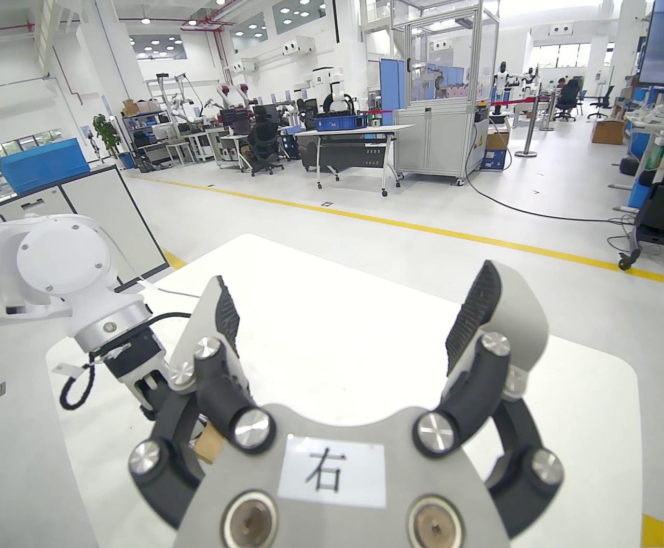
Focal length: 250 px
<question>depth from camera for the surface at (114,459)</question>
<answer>0.32 metres</answer>
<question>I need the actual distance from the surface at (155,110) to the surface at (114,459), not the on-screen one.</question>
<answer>7.37 metres</answer>
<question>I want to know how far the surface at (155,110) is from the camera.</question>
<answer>5.36 metres</answer>
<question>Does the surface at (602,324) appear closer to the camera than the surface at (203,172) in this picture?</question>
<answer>Yes</answer>
